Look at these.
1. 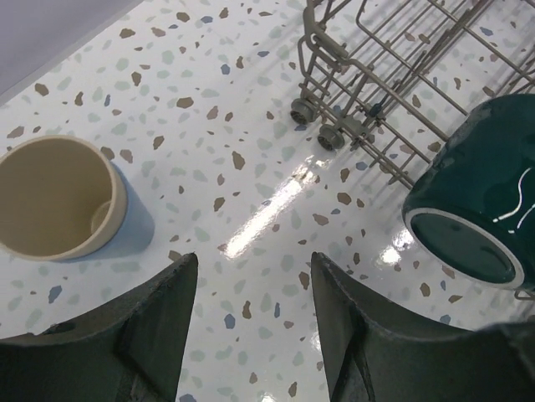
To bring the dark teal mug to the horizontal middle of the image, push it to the left.
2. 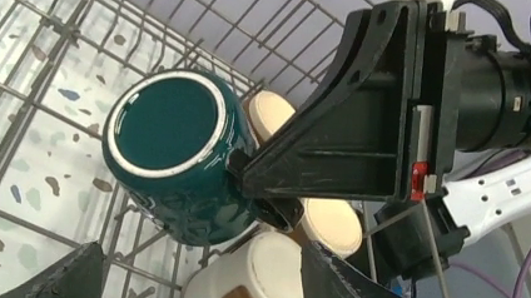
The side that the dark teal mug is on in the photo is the left.
